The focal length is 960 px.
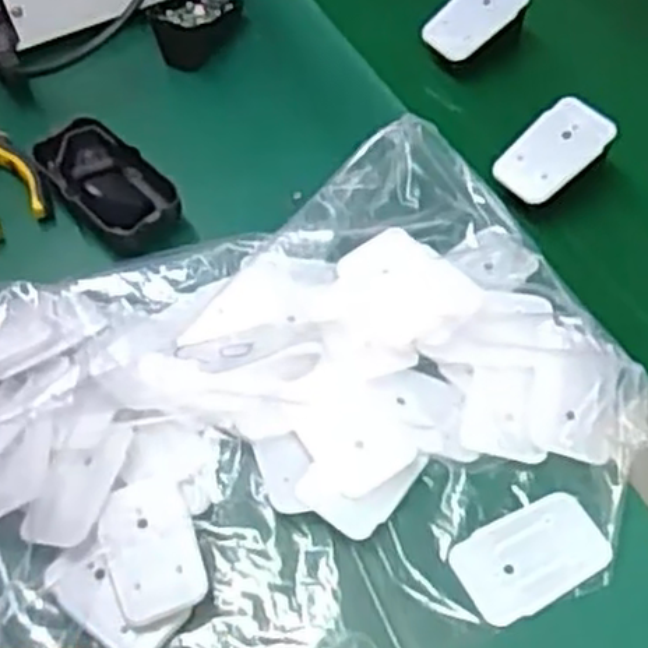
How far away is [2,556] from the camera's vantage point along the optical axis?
0.48 m

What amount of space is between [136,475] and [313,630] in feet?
0.38

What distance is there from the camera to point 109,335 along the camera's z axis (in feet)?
1.75

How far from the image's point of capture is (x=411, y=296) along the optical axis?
51.1cm

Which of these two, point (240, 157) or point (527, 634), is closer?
point (527, 634)

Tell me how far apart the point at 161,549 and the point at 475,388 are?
0.580ft

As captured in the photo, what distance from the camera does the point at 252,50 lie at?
70.4 cm

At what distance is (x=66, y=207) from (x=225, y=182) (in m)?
0.10

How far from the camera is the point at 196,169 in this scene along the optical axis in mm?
627

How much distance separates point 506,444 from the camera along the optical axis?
1.579ft

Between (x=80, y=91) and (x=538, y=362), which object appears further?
(x=80, y=91)

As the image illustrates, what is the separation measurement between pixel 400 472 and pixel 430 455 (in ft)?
0.06

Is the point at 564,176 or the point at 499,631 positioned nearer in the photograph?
the point at 499,631

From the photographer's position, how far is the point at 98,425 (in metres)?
0.50

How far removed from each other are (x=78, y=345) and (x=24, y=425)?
0.176ft

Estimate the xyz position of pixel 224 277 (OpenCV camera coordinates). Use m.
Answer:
(-0.057, -0.027, 0.552)

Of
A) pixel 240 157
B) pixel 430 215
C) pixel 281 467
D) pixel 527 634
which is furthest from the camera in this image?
pixel 240 157

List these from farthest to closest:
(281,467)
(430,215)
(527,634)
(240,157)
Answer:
(240,157)
(430,215)
(281,467)
(527,634)

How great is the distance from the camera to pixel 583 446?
18.72 inches

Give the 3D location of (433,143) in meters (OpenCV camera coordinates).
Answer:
(0.064, -0.106, 0.564)

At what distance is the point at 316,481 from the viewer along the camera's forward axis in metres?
0.47

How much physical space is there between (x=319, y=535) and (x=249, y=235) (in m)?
0.19

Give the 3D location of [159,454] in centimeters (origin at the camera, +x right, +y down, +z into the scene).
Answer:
(-8.3, 6.6, 48.7)
